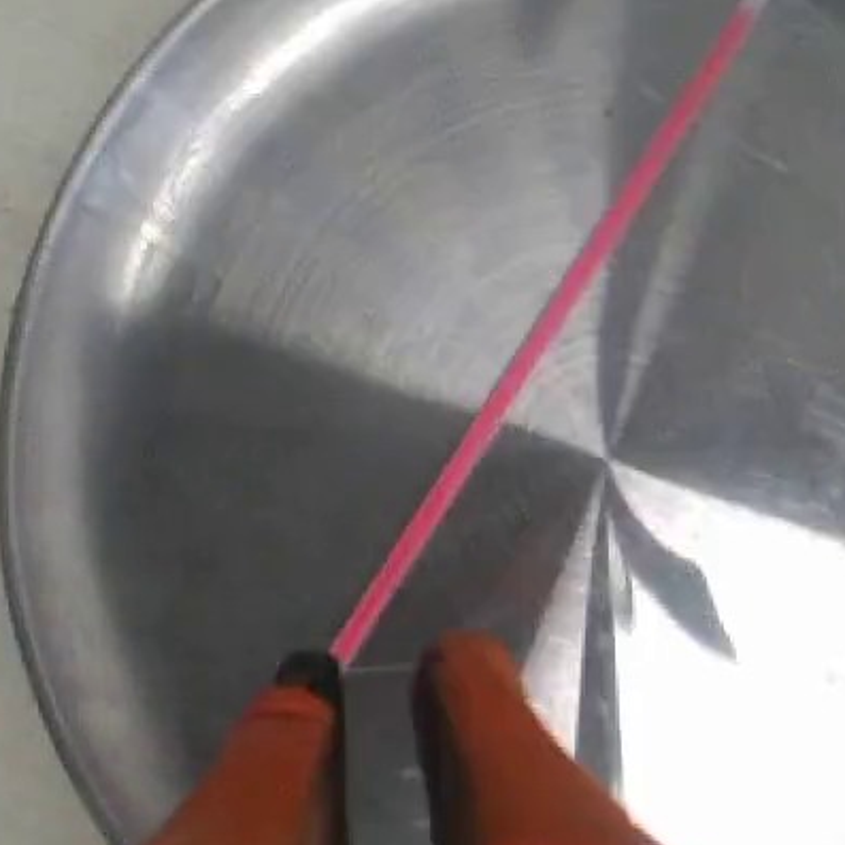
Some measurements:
The stick at (550,324) lies at roughly 23.1 cm from the camera.
Along the gripper's own axes, the plate at (230,237) is offset from the fingertips by 3.3 cm left, 3.4 cm up and 14.4 cm forward.
To line the gripper up with the stick at (550,324), it needs to move 3.8 cm right.
